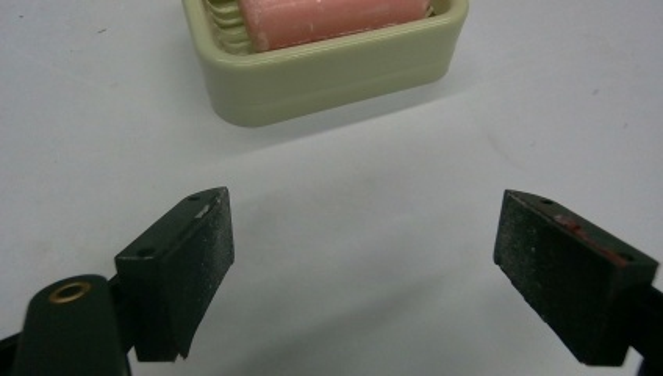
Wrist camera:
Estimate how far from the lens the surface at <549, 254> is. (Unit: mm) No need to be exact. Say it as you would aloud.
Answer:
Seventy-five millimetres.
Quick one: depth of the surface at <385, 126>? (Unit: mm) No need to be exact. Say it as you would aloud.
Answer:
One hundred fifty-six millimetres.
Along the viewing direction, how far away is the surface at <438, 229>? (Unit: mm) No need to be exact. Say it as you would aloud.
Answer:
One hundred thirty-four millimetres.
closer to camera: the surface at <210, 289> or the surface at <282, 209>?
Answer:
The surface at <210, 289>.
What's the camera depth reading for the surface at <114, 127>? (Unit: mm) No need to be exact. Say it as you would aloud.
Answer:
One hundred forty-nine millimetres.
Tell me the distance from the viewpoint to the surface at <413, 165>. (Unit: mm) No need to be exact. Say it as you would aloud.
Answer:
One hundred forty-seven millimetres.
